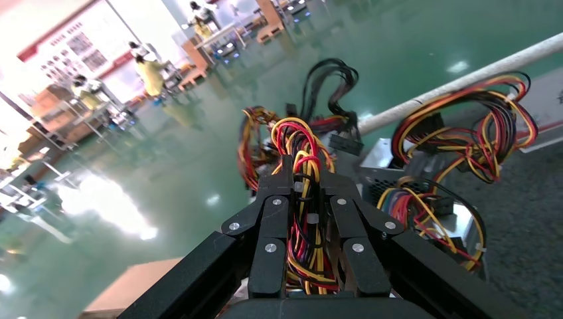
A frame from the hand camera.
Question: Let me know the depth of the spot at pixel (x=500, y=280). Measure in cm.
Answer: About 34.2 cm from the camera.

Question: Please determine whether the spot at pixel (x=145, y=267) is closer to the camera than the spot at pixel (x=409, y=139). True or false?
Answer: false

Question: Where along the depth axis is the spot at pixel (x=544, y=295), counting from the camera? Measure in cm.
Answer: 31.2 cm, roughly.

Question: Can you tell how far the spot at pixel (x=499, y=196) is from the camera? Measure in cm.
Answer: Somewhere near 41.4 cm.

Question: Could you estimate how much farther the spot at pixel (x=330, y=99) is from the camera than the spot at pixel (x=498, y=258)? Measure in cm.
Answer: By about 13.3 cm.

